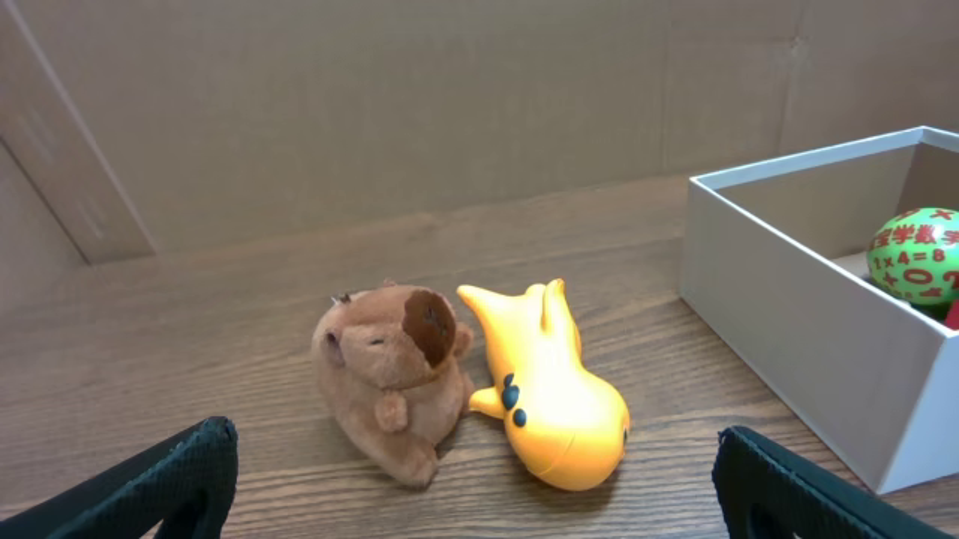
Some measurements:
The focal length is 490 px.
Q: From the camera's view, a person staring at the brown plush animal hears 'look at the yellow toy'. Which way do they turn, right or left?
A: Right
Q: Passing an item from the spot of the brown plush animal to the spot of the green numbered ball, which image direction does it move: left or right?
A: Right
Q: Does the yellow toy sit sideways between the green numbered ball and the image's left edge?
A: Yes
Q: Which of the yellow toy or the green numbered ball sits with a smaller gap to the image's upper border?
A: The green numbered ball
